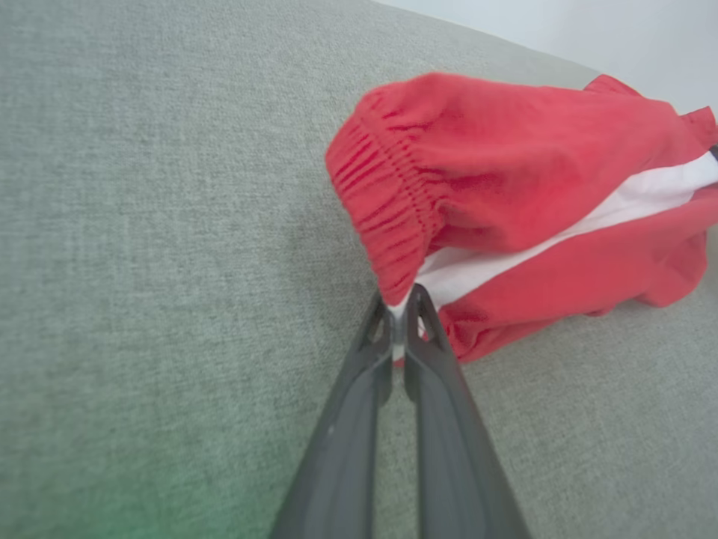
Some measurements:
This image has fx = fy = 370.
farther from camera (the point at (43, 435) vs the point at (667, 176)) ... point at (667, 176)
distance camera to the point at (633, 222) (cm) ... 16
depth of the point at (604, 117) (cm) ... 16
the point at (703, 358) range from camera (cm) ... 18
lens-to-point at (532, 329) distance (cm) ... 15
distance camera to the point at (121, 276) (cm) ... 11
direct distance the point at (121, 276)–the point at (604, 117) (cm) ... 20
